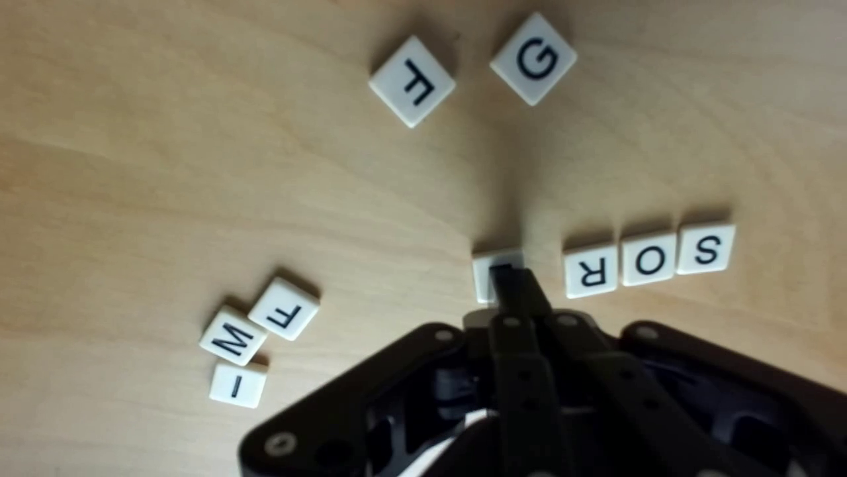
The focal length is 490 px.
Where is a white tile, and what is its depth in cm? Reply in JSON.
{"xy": [413, 83], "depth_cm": 13.9}
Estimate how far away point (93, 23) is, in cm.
13.1
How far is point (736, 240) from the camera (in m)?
0.176
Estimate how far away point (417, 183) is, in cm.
15.7
